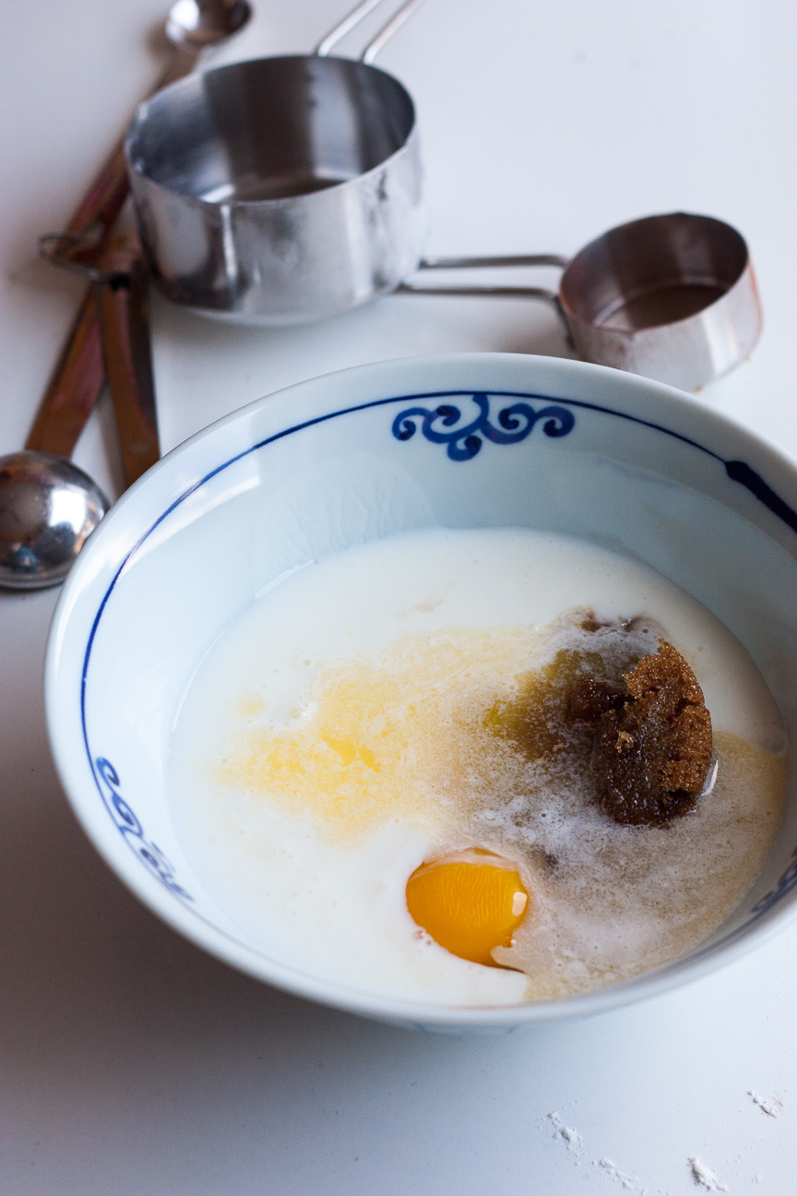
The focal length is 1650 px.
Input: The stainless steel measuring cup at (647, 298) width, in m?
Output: 0.048 m
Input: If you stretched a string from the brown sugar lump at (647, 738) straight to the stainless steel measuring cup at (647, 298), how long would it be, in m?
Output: 0.179 m
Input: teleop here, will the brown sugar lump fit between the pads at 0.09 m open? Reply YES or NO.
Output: YES
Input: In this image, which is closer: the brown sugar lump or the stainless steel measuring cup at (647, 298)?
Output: Closer: the brown sugar lump
